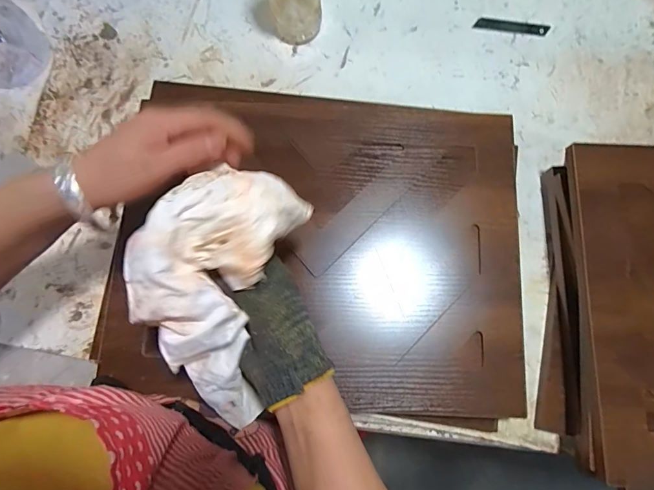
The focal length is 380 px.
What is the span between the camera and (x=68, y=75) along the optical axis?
0.519 m

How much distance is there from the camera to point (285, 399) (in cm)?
28.6

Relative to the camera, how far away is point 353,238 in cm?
41.0

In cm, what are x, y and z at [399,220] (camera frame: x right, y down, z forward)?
(8.1, -2.7, 41.4)

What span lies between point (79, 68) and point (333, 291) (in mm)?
452

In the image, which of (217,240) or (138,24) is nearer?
(217,240)

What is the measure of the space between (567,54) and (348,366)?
497 mm

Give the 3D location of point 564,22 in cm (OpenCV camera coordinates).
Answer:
(32.2, -30.0, 51.1)

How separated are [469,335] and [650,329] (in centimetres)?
16.8

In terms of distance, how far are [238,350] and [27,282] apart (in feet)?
1.020

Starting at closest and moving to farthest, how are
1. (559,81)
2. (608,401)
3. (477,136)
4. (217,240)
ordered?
(217,240)
(608,401)
(477,136)
(559,81)

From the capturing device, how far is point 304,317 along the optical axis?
0.302m

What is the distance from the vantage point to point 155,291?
26.2 cm

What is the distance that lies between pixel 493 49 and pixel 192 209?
0.458 metres

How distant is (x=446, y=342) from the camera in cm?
37.8

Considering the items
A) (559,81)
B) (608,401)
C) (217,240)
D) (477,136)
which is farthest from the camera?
(559,81)

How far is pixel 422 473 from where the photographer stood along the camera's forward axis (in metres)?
1.190

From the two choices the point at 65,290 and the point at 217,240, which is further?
the point at 65,290

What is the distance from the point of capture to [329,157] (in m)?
0.430

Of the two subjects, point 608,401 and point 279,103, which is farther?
point 279,103

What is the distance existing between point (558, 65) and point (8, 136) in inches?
27.96

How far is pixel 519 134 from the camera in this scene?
18.72 inches

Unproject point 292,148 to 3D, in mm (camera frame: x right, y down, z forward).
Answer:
(-39, -109, 437)
